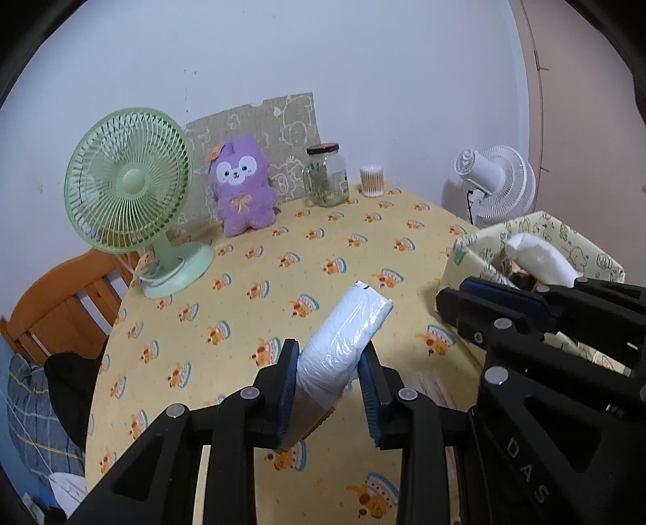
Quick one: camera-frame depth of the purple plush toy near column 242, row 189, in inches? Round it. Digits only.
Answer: 19
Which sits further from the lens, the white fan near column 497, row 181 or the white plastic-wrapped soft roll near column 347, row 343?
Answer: white fan
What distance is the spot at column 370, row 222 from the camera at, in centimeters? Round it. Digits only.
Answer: 46
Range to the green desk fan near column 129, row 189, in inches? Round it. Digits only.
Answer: 9
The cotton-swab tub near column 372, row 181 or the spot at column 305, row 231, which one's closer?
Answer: spot at column 305, row 231
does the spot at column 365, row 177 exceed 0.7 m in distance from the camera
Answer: nope
